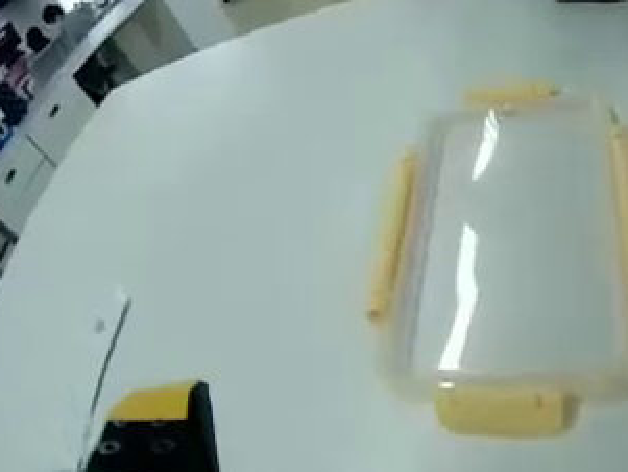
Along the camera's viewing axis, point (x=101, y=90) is 288.7 centimeters out.
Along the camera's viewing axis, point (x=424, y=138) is 30.8 centimeters out.
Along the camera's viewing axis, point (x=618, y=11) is 28.0 centimeters out.
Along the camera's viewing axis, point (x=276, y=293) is 31.2 centimeters out.
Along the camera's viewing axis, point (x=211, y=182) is 44.4 centimeters out.
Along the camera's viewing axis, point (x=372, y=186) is 31.6 centimeters out.
